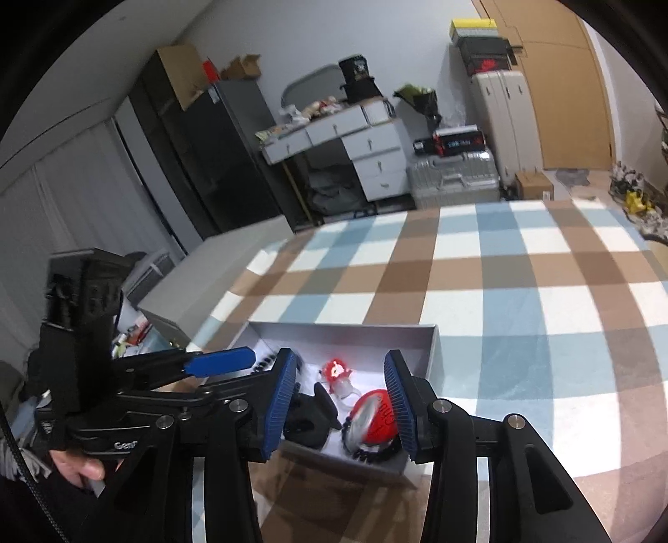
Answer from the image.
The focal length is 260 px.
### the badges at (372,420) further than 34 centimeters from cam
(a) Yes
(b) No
(b)

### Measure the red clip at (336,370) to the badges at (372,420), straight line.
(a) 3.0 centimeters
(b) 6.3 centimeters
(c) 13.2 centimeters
(b)

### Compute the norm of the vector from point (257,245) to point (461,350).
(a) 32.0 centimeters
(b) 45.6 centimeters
(b)

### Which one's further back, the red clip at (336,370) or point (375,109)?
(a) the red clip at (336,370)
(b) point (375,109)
(b)

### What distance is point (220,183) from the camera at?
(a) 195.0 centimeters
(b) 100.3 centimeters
(a)

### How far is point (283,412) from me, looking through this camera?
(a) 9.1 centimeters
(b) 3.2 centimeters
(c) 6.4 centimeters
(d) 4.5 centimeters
(a)

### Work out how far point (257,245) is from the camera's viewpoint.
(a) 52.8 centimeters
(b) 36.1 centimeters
(a)

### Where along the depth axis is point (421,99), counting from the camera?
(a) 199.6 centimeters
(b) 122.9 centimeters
(b)

